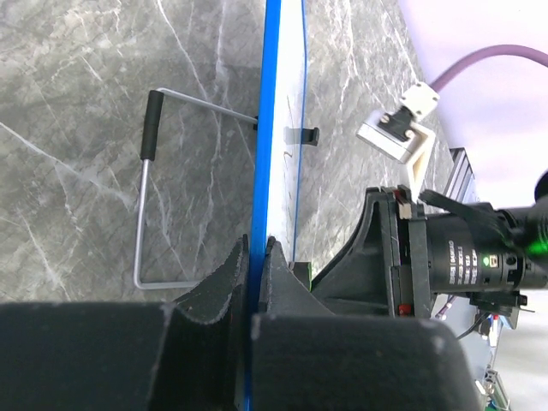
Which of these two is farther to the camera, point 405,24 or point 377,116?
point 405,24

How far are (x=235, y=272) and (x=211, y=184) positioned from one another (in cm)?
19.6

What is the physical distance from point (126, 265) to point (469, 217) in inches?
9.56

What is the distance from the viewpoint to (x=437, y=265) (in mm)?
218

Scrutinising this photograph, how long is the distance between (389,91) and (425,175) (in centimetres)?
17.7

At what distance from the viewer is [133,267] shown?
246 millimetres

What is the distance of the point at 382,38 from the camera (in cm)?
48.2

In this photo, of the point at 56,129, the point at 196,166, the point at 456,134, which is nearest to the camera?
the point at 56,129

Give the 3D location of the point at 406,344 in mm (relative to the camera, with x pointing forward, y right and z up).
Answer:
(32, 13, -13)

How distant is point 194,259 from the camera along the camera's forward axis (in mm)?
280

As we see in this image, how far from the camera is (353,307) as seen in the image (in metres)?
0.24

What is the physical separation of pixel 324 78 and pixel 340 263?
0.807 ft

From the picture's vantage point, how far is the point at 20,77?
0.653 feet

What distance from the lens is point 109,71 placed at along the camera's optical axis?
23.2 centimetres

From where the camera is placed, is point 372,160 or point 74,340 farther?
point 372,160

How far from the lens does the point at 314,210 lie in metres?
0.38

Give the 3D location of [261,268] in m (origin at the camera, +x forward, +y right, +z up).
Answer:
(0.107, -0.004, -0.019)

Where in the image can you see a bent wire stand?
(143,193)
